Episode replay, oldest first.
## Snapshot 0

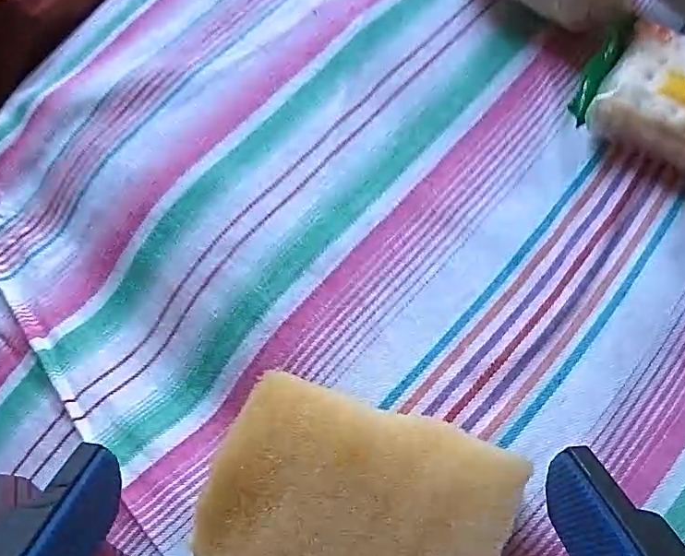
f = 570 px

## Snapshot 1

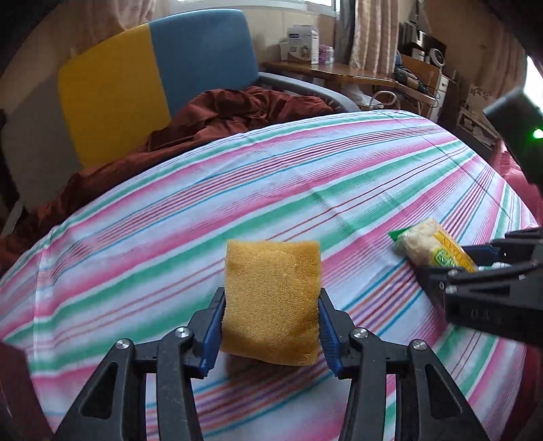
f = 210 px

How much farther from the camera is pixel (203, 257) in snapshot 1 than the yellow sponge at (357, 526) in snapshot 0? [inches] 1.8
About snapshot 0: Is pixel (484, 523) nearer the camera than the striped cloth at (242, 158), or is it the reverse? pixel (484, 523)
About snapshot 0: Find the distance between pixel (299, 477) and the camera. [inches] 4.5
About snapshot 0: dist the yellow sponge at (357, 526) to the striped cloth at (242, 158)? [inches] 5.3
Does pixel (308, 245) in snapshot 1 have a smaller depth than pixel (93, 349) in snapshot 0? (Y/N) Y.
